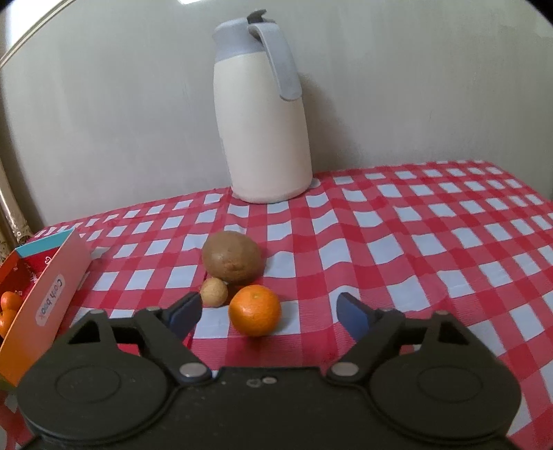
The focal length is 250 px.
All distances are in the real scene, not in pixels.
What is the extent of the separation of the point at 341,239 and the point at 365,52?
348 millimetres

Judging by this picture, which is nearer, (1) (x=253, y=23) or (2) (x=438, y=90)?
(1) (x=253, y=23)

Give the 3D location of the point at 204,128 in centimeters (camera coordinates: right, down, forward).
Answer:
(-11.8, -19.1, 42.6)

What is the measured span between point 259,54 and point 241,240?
0.222 m

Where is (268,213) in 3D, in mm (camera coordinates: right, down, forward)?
(-2, -27, 333)

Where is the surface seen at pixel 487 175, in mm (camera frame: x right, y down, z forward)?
(399, -109, 336)

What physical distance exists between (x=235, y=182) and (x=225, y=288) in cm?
19.2

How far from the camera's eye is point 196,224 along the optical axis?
342 millimetres

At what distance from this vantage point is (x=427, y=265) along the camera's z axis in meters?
0.202

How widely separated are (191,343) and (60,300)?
0.182m

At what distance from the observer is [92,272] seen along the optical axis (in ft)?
0.929

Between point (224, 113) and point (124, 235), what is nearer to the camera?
point (224, 113)

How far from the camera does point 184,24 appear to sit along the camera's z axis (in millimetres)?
319

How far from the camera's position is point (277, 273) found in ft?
0.770

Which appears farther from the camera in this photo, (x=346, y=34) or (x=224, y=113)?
(x=346, y=34)

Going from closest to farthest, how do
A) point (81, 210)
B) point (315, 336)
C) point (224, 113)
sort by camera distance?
point (315, 336), point (224, 113), point (81, 210)

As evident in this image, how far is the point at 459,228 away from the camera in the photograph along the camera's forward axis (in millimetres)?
237

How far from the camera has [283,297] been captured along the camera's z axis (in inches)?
8.21

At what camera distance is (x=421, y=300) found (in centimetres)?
17.2

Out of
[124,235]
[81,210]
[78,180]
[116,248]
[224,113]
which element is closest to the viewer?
[224,113]

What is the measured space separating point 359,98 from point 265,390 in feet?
1.526

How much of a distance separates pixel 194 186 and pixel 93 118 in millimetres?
277

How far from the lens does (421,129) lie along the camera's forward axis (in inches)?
16.07
